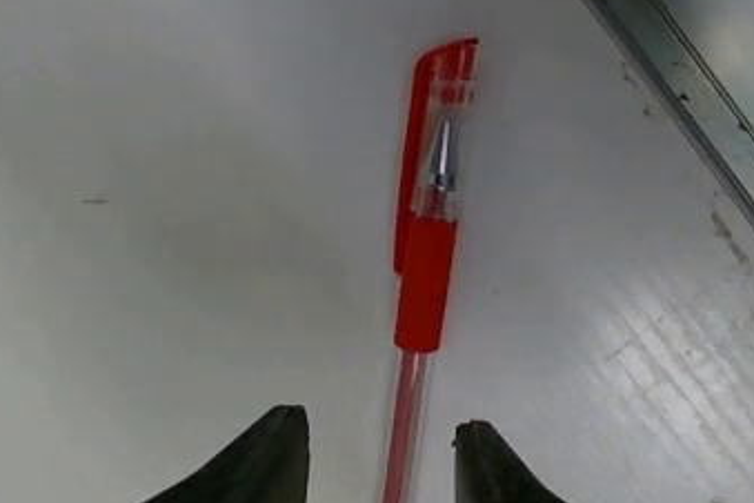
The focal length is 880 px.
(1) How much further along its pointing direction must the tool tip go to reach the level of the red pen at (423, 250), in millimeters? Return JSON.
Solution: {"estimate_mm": 51}
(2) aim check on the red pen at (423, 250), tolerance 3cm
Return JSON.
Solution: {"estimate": true}
